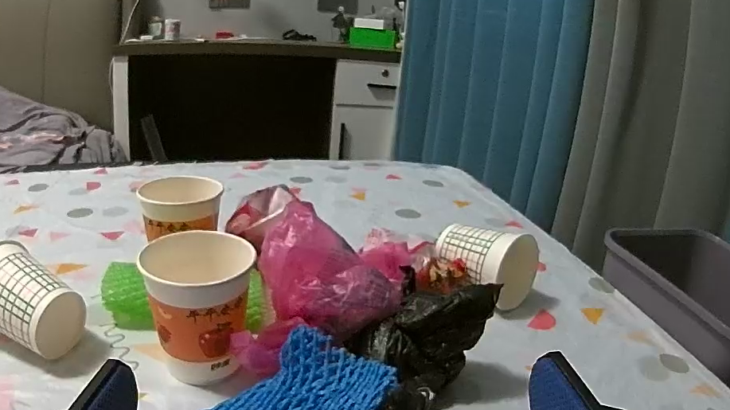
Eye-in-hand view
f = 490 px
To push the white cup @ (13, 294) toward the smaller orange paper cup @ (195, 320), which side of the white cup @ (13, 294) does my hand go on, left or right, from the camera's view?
left
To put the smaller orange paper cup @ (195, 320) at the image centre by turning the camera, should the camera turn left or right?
left
